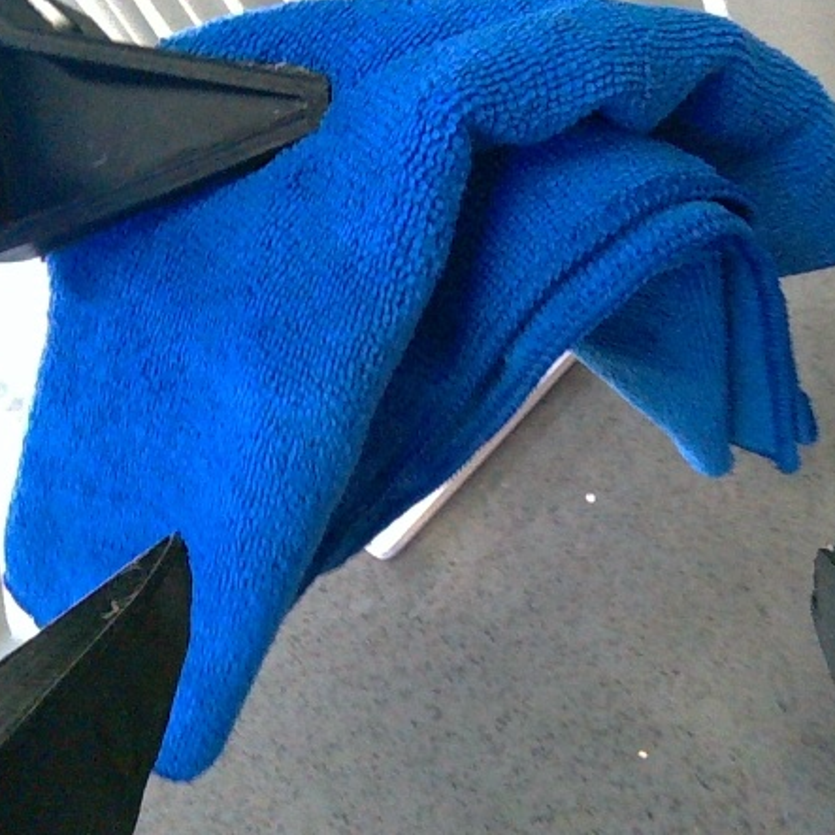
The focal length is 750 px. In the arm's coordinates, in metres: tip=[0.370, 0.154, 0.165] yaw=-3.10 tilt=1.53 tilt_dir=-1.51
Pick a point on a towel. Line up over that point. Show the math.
Towel: at (541, 174)
Going straight down, the gripper lands: below the image
Gap right in the image ~ 0.026 m
Gap up in the image ~ 0.066 m
Image right, in the arm's axes = (cos(yaw), sin(yaw)) = (cos(-3.10), sin(-3.10)) = (-0.999, -0.042)
Image up, in the arm's axes = (-sin(yaw), cos(yaw)) = (0.042, -0.999)
Move = gap right * image right + gap up * image up = 0.026 * (-0.999, -0.042) + 0.066 * (0.042, -0.999) = (-0.023, -0.067) m
New position = tip + move = (0.370, 0.154) + (-0.023, -0.067) = (0.347, 0.087) m
Length of the move = sqrt((-0.023)**2 + (-0.067)**2) = 0.071 m
Lined up before the move (within 0.02 m)? 0.071 >= 0.02, so no
